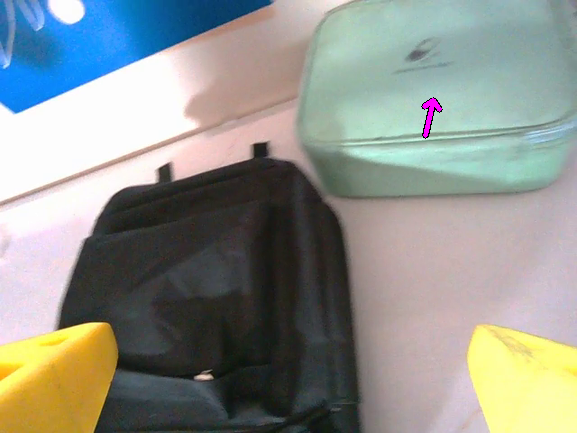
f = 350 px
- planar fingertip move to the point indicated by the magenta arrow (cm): 13.1 to the right / 2.3 up
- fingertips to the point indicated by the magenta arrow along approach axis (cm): 27.0
